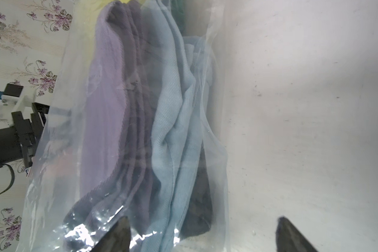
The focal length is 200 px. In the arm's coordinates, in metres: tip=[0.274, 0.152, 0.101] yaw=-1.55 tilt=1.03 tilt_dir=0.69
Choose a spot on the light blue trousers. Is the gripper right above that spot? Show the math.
Light blue trousers: at (173, 109)
Where the gripper would land: (286, 207)
Offset right in the picture ≈ -0.073 m
Offset up in the picture ≈ 0.078 m
Picture right, in the arm's axes = (cos(yaw), sin(yaw)) = (cos(-1.55), sin(-1.55)) = (0.021, -1.000)
Picture up, in the arm's axes = (-sin(yaw), cos(yaw)) = (1.000, 0.021)
Move = offset right × picture right + offset up × picture up = -0.073 × (0.021, -1.000) + 0.078 × (1.000, 0.021) = (0.076, 0.075) m
Goal = tip + move = (0.274, 0.152) + (0.076, 0.075) = (0.350, 0.227) m
Length of the move = √(0.076² + 0.075²) = 0.107 m
Lined up (within 0.02 m)? 0.107 ≥ 0.02, so no
